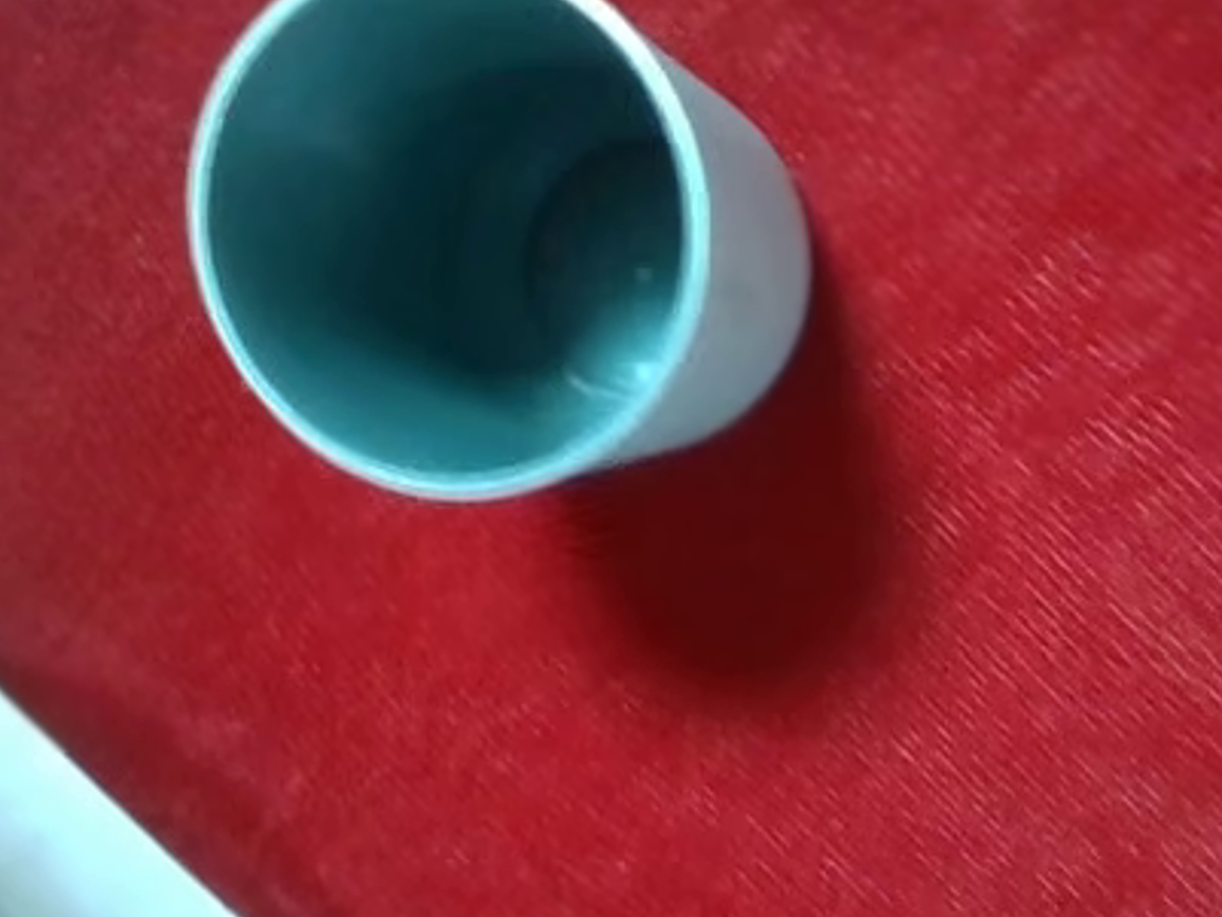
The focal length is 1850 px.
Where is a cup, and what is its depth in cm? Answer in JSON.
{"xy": [498, 257], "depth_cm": 34.8}
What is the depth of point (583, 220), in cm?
34.9
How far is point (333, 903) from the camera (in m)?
0.380
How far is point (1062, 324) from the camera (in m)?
0.341
